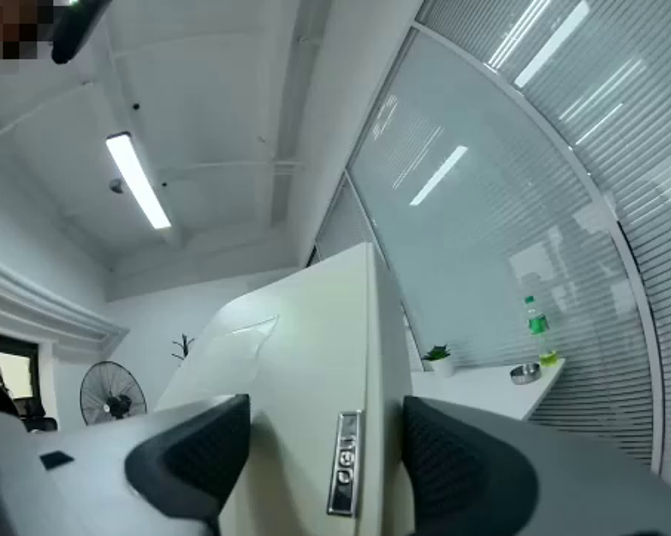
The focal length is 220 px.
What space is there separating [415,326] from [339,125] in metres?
1.558

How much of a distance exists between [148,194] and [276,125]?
1.411 meters

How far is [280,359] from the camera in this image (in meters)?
0.114

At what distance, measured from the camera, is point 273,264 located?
338.6cm

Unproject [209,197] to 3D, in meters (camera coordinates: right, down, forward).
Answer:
(-1.719, -0.998, 2.791)

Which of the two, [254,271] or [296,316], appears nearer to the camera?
[296,316]

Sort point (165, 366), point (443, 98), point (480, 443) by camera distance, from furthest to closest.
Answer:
point (165, 366)
point (443, 98)
point (480, 443)

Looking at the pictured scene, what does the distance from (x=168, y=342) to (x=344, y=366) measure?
130.34 inches

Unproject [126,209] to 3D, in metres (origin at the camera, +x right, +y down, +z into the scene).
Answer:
(-2.685, -0.826, 2.226)

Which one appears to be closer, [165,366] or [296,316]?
[296,316]

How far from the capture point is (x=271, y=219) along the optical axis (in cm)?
365.8

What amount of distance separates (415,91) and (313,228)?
1.794 metres

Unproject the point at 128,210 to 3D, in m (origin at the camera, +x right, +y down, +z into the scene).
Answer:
(-2.692, -0.813, 2.258)

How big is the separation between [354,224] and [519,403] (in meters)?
1.539

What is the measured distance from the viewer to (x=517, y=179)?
62.5 cm

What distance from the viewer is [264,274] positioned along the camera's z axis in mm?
3253

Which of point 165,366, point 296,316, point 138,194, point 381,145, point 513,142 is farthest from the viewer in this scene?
point 165,366

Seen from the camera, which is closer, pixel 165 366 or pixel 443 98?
pixel 443 98

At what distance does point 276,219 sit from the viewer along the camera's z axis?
3778mm

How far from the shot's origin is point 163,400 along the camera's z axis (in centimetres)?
13.1

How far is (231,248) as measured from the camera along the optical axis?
3.355 metres

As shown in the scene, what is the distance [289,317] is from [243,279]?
327.5cm

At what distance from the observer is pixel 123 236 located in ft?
8.323
